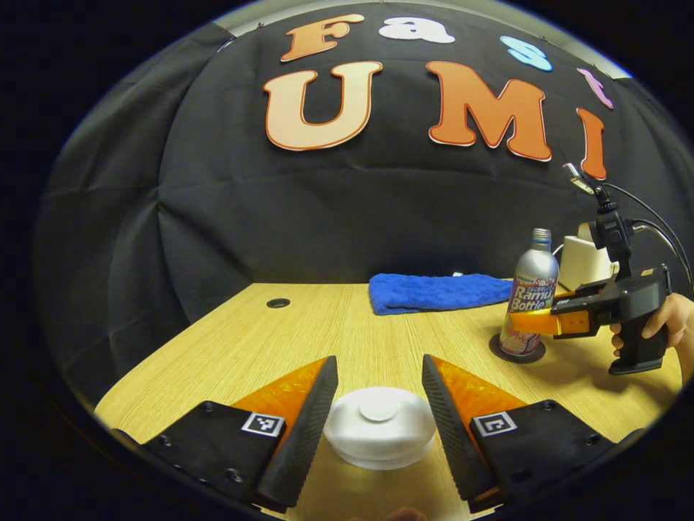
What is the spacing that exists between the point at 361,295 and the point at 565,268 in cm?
58.8

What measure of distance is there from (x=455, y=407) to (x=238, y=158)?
68.1 centimetres

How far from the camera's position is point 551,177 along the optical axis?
422mm

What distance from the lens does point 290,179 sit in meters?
0.54

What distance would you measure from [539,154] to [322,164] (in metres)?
0.58

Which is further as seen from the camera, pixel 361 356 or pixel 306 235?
pixel 306 235

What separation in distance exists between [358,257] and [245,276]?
0.33m

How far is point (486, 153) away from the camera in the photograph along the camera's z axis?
0.44 meters

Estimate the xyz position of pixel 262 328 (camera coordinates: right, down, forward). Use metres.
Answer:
(-0.163, 0.141, 0.400)

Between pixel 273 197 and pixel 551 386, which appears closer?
pixel 551 386

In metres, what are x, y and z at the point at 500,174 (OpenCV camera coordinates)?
(0.378, -0.255, 0.452)

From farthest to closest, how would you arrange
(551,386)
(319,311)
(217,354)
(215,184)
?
(215,184) > (319,311) > (217,354) > (551,386)

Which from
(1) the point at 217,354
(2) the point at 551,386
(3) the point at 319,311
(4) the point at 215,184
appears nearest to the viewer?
(2) the point at 551,386

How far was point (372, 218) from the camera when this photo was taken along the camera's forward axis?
1.823 feet

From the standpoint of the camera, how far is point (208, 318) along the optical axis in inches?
17.10

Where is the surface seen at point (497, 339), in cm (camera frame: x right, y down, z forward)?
(23.4, 14.2, 29.1)

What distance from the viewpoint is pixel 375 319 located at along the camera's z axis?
0.42 m

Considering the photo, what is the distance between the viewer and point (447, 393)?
8.9cm

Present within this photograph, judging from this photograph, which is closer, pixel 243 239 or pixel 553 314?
pixel 553 314

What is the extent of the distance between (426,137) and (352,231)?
1.063ft

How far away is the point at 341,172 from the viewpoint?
522 millimetres

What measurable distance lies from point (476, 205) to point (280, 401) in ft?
1.94

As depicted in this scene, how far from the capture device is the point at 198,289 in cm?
59.5
